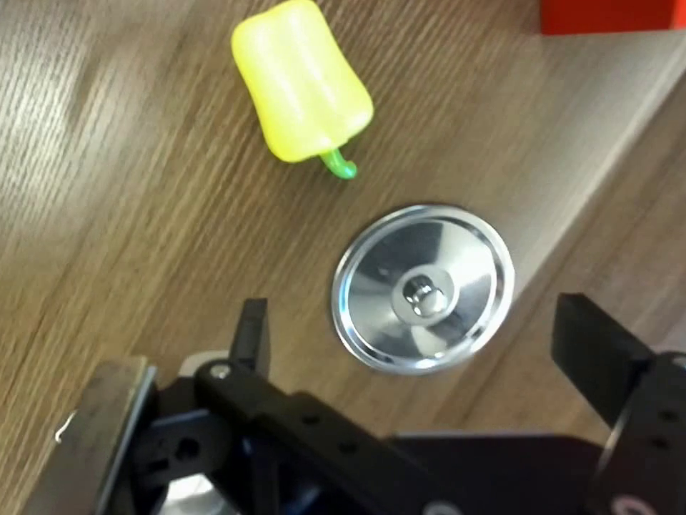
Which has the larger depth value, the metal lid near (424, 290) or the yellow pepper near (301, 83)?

The metal lid.

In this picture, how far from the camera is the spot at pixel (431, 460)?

0.084 meters.

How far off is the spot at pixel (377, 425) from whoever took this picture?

0.326 meters.

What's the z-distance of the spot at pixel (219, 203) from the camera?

0.265 meters.

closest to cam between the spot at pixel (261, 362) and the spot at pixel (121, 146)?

The spot at pixel (261, 362).

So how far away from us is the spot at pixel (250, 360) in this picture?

0.122 meters.

